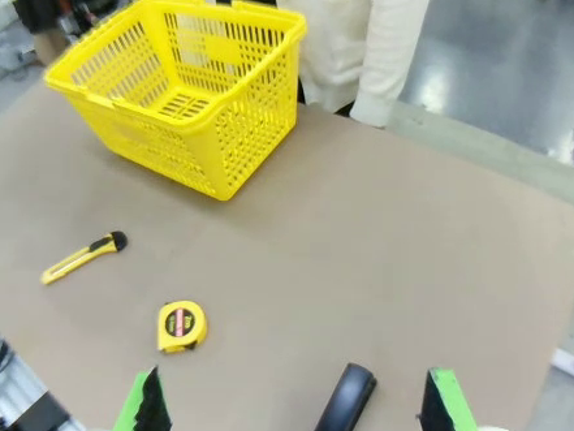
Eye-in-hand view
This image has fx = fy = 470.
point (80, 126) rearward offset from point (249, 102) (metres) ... 0.278
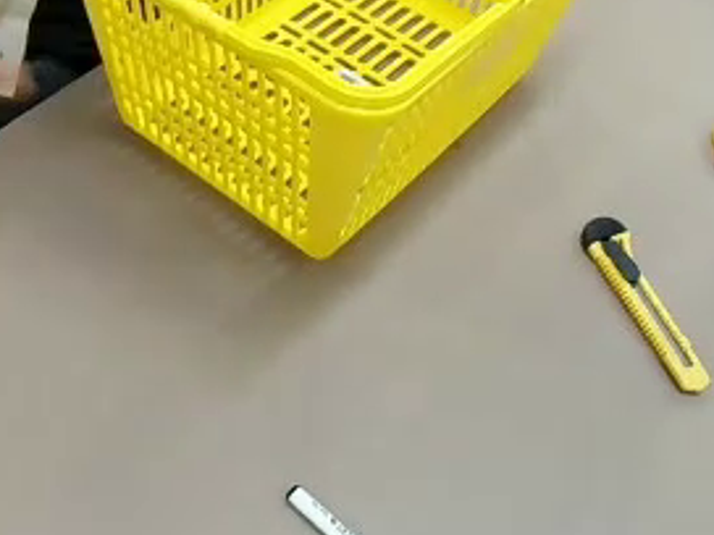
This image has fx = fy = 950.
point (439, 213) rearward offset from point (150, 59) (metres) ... 0.105
